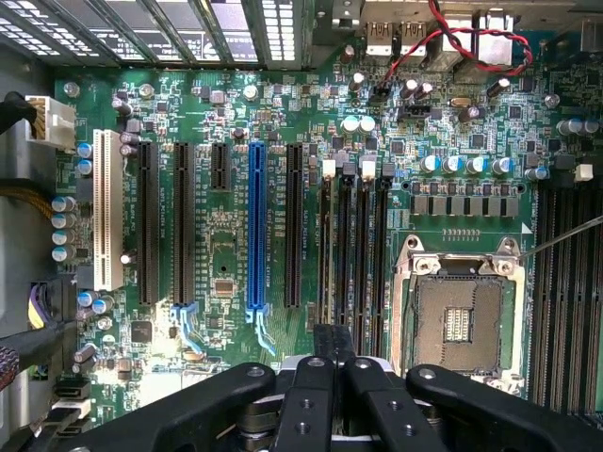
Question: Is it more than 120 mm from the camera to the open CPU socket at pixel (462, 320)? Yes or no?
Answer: yes

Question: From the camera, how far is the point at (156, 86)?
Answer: Estimated at 205 mm.

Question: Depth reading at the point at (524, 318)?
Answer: I'd say 213 mm.

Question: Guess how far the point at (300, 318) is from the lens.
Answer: I'd estimate 212 mm.

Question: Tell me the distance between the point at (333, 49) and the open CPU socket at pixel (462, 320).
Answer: About 170 mm.

